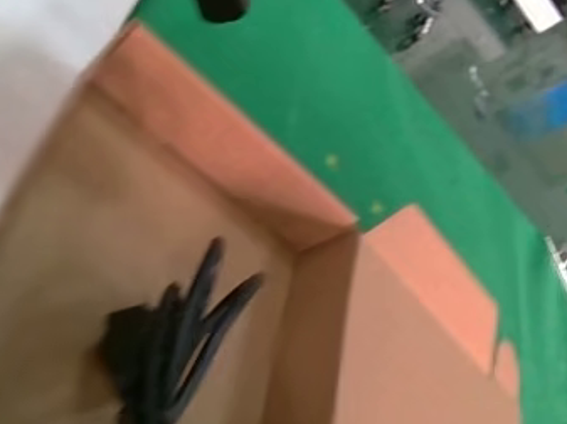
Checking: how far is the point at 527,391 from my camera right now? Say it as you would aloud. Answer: Sixty centimetres
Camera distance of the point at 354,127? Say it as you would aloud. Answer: Fifty-seven centimetres
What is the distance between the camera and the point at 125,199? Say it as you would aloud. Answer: Thirty-five centimetres
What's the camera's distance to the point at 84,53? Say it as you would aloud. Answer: Thirty-seven centimetres
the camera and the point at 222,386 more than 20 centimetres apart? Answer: Yes
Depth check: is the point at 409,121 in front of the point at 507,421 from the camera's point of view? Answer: No
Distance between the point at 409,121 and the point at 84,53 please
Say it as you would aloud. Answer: Thirty-six centimetres
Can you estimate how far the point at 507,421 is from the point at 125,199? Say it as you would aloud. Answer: Thirty-three centimetres
